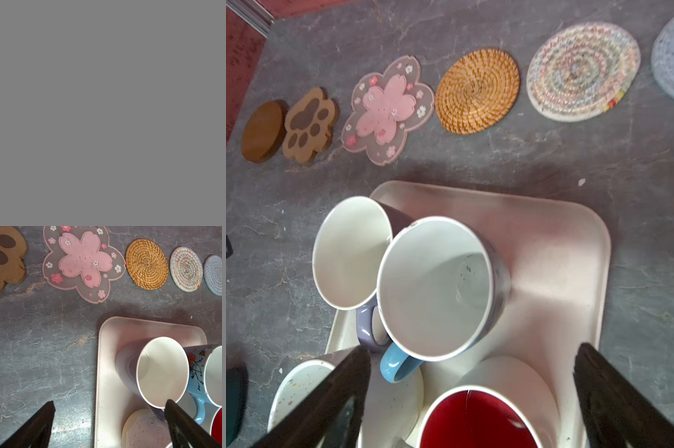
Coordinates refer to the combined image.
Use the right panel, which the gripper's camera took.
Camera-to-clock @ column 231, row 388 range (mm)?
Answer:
326 mm
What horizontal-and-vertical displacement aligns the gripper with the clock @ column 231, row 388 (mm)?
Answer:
305 mm to the left and 245 mm down
